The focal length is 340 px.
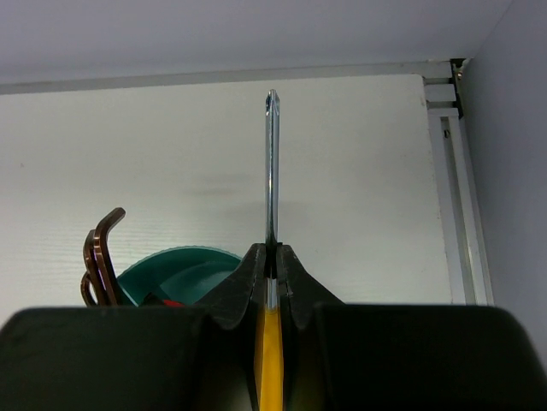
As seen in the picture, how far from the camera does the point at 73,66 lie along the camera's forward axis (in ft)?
1.258

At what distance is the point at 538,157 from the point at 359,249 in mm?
160

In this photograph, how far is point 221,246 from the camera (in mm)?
323

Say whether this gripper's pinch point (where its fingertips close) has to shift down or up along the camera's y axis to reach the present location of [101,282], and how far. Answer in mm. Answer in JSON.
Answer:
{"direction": "down", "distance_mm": 29}

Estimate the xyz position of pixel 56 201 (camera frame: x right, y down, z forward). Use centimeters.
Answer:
(-22.5, -0.3, 35.1)

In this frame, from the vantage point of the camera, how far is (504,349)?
31 mm

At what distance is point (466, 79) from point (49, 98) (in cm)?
47.3

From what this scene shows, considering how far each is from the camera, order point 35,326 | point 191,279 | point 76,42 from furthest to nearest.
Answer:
point 76,42, point 191,279, point 35,326

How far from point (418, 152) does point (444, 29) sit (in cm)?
12.4

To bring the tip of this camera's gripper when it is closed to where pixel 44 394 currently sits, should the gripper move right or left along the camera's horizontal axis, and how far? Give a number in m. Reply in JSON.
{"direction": "left", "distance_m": 0.020}

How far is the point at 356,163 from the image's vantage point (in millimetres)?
334

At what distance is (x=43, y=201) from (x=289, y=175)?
0.856 ft

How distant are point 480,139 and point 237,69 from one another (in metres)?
0.273

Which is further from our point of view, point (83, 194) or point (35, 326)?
point (83, 194)

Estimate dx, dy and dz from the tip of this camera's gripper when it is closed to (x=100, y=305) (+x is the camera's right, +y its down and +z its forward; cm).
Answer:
(-10.9, 4.4, 6.5)

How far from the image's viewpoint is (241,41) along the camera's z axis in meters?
0.348

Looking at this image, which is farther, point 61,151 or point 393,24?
point 61,151

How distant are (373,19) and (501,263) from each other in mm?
260

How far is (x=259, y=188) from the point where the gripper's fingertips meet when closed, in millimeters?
190

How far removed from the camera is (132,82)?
0.388 meters

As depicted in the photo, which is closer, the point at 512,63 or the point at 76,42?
the point at 512,63

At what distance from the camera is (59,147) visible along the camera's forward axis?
36.8cm

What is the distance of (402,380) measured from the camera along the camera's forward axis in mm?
30

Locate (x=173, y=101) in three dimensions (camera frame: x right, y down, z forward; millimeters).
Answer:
(-107, -113, 371)

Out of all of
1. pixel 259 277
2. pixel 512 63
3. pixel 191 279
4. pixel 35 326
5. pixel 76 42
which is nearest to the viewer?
pixel 35 326

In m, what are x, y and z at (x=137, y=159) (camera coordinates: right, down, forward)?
(-0.141, -0.047, 0.356)

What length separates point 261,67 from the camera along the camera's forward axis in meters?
0.382
